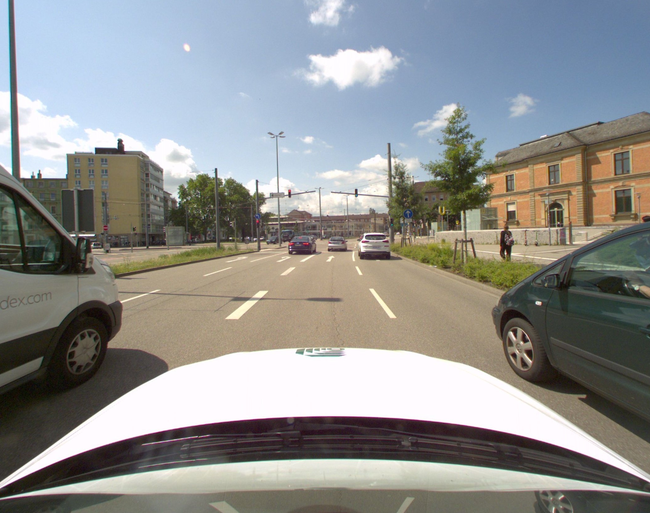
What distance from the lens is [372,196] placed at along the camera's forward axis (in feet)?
102

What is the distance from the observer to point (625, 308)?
2.22 m

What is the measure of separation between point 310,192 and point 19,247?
1143 inches

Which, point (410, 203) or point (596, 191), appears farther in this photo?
point (596, 191)

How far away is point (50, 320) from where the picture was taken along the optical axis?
8.89ft

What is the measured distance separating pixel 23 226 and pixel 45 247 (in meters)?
0.36

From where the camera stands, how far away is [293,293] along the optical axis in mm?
7961

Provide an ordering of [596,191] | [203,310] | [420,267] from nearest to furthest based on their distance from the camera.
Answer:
[203,310], [420,267], [596,191]

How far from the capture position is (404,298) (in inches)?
291

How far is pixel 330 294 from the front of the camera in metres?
7.94

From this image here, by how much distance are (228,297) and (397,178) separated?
60.7ft

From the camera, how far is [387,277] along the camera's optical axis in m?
10.9

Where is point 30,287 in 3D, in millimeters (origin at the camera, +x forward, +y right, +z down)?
(2526, -2530, 262)

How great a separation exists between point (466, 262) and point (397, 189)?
1232 centimetres

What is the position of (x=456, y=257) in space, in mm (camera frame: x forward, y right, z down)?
(12793, 5469, 1)

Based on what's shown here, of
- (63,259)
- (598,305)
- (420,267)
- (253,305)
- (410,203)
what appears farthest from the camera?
(410,203)

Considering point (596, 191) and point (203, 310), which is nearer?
point (203, 310)

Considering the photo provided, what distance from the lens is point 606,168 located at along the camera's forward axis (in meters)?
34.4

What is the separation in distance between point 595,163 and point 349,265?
37931 millimetres

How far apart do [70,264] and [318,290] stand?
6.09 metres

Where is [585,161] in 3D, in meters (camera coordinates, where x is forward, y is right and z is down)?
(35.70, 30.65, -11.10)

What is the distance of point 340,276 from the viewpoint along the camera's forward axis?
11436mm

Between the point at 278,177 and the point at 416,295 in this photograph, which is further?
the point at 278,177
